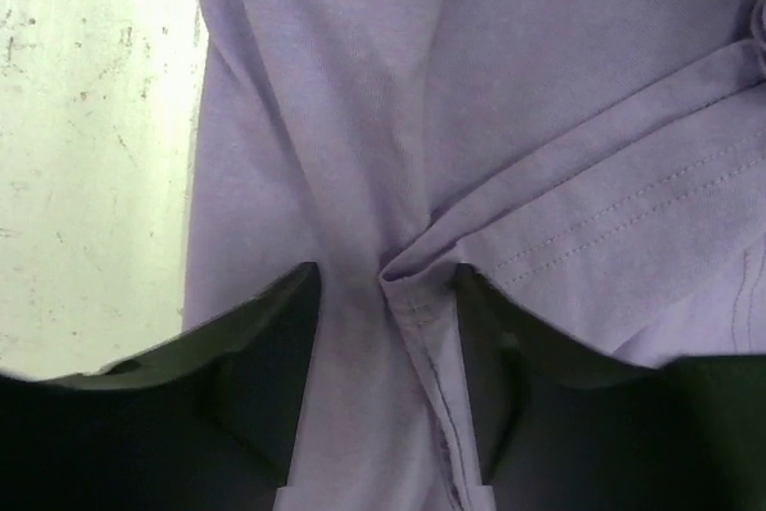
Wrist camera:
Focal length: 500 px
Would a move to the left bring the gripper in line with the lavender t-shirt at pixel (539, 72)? no
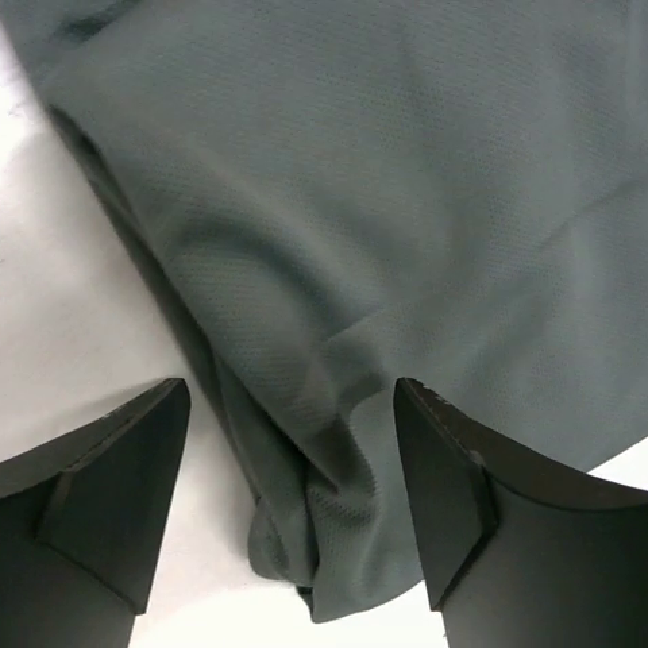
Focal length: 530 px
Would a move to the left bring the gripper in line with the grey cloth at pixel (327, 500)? no
